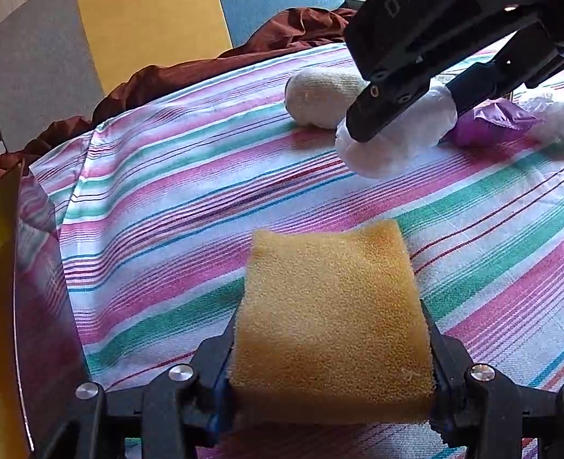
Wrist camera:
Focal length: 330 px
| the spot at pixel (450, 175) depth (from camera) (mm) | 177 |
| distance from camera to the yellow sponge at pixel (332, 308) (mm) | 94 |
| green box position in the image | green box not found |
